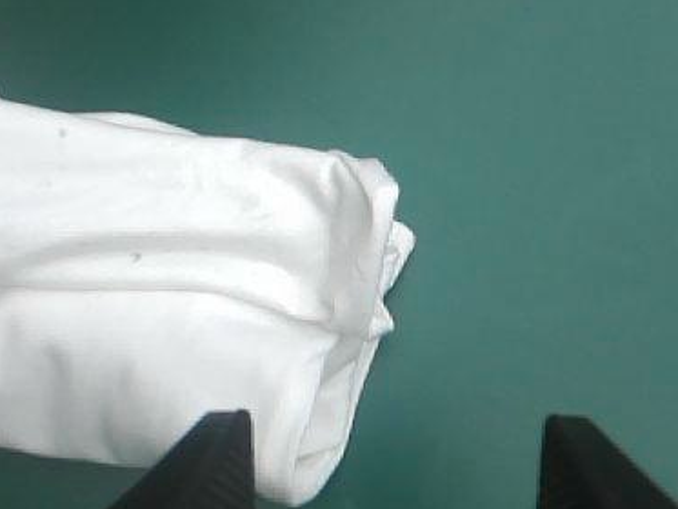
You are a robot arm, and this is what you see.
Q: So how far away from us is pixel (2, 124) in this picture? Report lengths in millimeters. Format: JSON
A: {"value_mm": 296}
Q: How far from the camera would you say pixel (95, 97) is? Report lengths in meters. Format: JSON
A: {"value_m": 0.335}
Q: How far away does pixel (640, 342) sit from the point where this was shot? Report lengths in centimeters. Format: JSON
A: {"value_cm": 31.4}
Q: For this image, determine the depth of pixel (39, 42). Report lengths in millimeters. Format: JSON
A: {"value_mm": 339}
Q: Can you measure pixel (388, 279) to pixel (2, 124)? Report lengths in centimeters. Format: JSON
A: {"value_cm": 13.5}
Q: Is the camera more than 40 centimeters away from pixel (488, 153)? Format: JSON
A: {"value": false}
